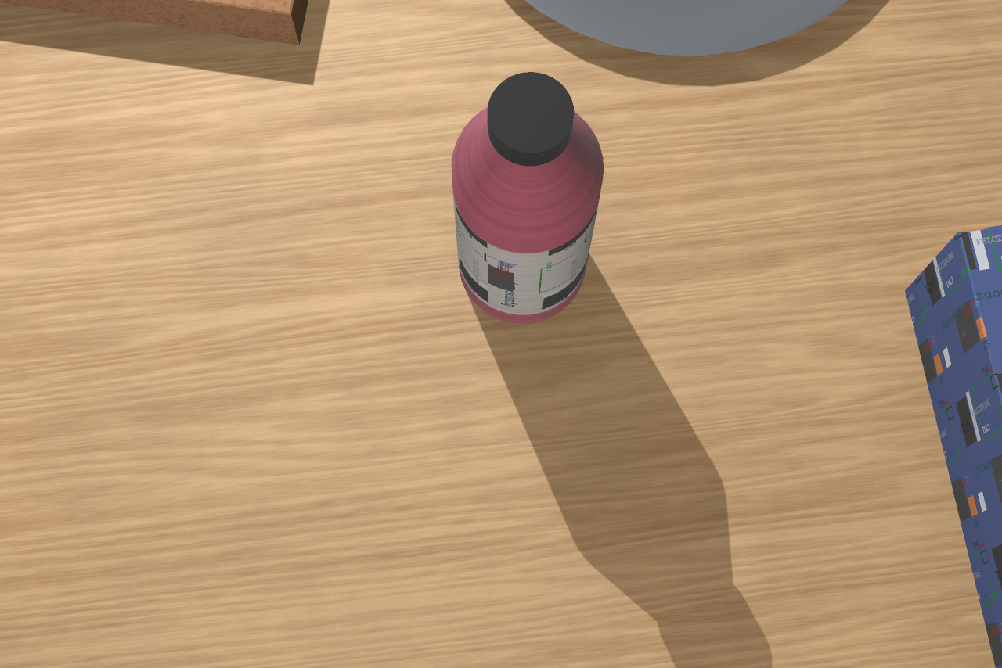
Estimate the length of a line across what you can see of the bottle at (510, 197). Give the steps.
Actual size ≈ 5.5 cm
Edges: (453, 197), (599, 197)
Apparent size = 599 - 453 = 146 px
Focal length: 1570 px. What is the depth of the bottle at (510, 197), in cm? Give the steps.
Distance from the camera = focal length × actual size / apparent size = 1570 × 5.5 / 146 = 59.1 cm
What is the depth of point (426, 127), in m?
0.73
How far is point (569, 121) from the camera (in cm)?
54.1
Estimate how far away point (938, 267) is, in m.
0.66
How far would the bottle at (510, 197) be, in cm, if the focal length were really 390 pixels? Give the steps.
Distance from the camera = focal length × actual size / apparent size = 390 × 5.5 / 146 = 14.7 cm
